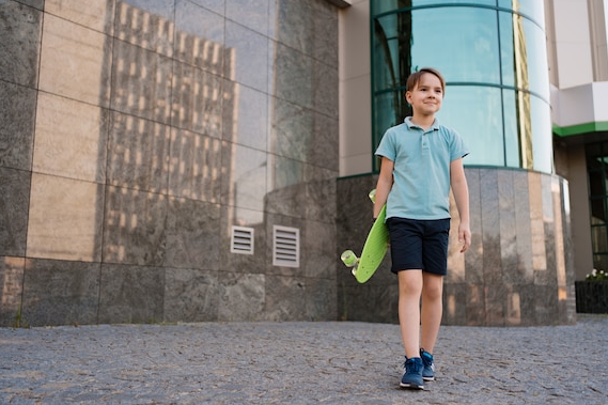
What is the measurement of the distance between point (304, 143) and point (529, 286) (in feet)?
13.5

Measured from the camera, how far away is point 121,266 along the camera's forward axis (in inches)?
309

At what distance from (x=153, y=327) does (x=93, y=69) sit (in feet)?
10.1

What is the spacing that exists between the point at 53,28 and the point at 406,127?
200 inches

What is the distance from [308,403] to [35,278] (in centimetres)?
489

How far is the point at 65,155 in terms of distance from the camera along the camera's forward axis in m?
7.43

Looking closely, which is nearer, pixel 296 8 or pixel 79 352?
pixel 79 352

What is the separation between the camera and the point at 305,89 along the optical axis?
10.9 metres

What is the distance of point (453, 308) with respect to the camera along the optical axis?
378 inches

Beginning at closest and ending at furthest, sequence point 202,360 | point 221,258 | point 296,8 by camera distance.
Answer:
point 202,360 < point 221,258 < point 296,8

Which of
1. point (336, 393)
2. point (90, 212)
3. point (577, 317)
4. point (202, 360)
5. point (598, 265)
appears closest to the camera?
point (336, 393)

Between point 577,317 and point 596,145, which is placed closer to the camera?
point 577,317

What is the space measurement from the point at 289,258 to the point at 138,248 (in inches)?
108

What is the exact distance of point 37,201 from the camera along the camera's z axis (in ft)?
23.3

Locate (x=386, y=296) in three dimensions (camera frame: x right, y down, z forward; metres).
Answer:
(1.25, 1.43, 10.08)

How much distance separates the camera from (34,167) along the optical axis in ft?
23.4

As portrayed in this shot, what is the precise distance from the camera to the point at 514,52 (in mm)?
10842

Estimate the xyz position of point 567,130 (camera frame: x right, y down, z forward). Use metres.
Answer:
(7.00, -1.90, 17.51)

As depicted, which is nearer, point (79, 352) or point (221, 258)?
point (79, 352)

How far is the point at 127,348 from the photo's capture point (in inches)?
205

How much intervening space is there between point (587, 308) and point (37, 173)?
12.7m

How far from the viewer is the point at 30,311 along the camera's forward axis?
6.95 m

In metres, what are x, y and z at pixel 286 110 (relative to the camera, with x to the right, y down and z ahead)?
(-0.27, -1.45, 10.46)
